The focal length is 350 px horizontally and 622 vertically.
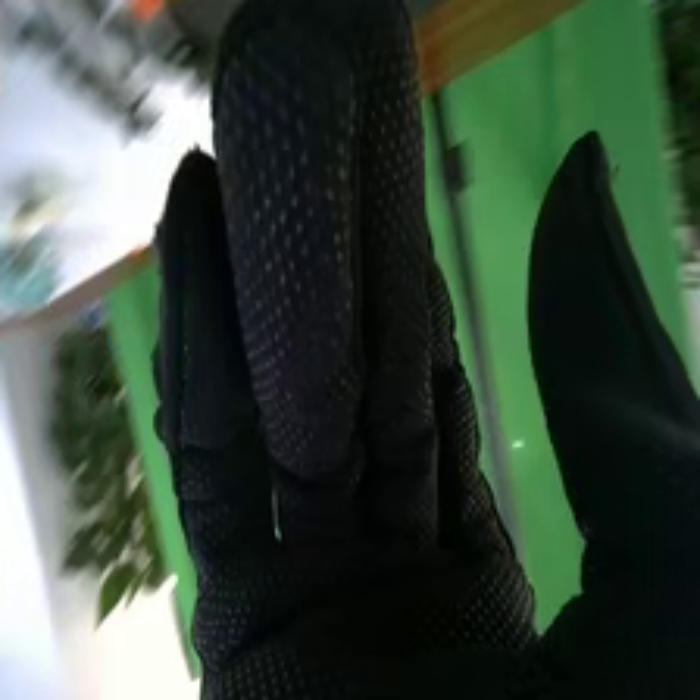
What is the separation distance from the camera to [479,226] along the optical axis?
1160mm

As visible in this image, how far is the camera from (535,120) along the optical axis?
1130 mm

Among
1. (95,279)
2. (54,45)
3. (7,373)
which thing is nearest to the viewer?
(54,45)

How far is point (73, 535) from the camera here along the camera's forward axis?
8.312ft

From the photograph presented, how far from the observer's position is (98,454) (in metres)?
2.571

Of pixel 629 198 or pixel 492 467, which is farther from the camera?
pixel 629 198

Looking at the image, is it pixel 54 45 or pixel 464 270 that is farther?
pixel 464 270

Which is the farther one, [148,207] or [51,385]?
[51,385]

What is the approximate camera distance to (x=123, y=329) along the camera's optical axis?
1330mm

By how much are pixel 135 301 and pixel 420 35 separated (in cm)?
135.4

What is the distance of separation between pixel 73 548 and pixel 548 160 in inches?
126.46

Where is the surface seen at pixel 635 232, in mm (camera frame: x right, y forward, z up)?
(887, 1100, 204)

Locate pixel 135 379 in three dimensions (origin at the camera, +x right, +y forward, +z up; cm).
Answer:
(-83.0, 133.8, -6.8)

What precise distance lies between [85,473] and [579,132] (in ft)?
10.398

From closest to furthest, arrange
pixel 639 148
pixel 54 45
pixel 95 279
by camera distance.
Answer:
pixel 54 45 → pixel 95 279 → pixel 639 148

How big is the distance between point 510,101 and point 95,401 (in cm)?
285.4

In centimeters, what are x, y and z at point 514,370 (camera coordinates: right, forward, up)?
(53.5, 117.5, -4.2)

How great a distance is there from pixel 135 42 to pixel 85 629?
325.2 cm

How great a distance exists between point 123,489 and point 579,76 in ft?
10.176

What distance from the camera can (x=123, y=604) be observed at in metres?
2.699

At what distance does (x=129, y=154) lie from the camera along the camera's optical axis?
0.256 meters

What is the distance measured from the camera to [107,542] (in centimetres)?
263.2

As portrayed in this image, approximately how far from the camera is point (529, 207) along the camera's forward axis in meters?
1.149
